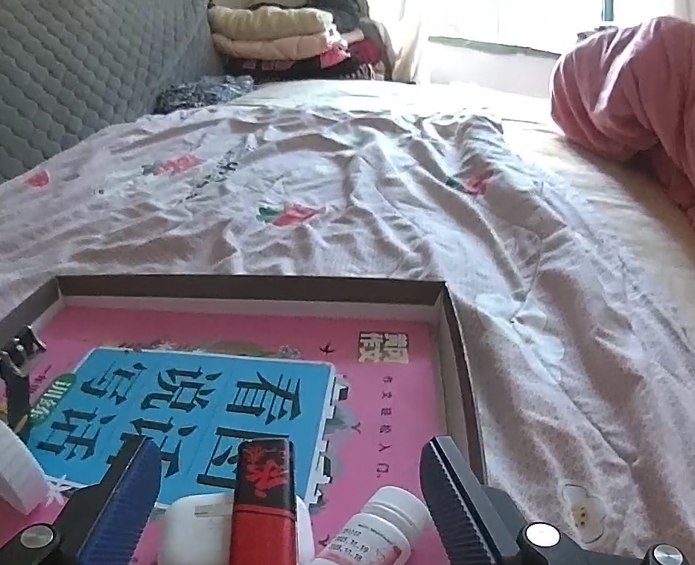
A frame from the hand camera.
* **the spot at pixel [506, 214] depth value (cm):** 47
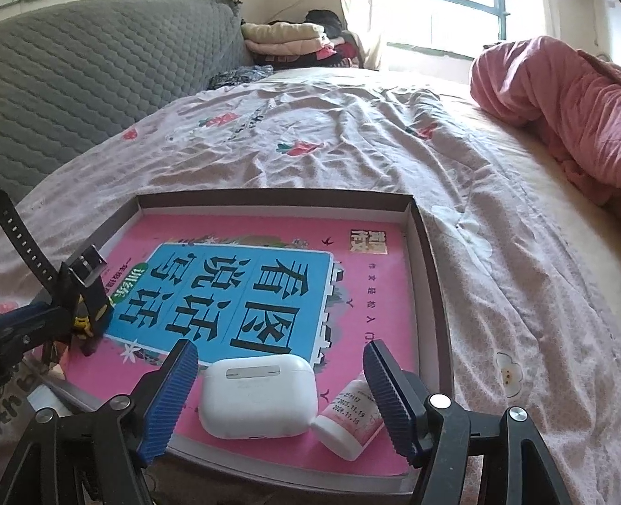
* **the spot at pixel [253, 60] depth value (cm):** 152
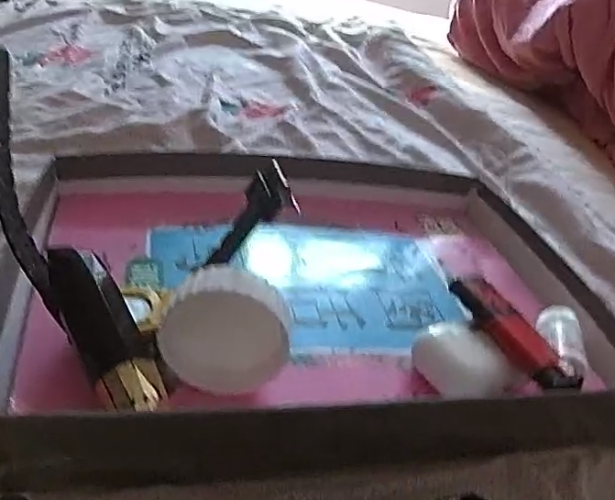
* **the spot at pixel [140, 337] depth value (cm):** 20
